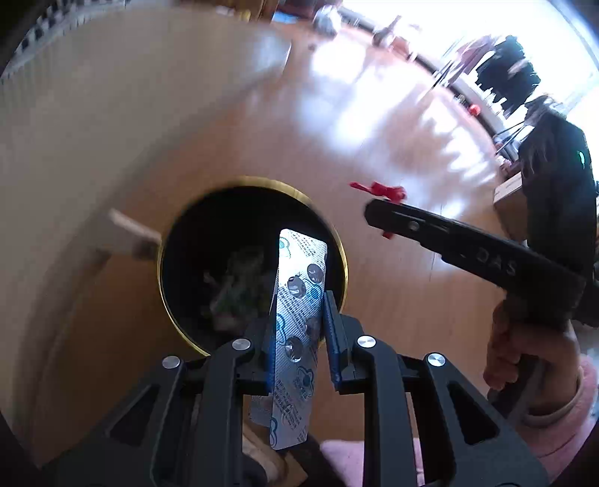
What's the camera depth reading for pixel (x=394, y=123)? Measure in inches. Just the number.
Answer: 40.9
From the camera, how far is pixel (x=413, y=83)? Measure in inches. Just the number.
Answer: 59.4
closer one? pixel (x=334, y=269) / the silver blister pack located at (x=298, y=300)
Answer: silver blister pack located at (x=298, y=300)
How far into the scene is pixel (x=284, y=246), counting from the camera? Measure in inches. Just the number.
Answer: 4.5
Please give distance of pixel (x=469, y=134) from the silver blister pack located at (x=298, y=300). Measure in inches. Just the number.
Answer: 96.3
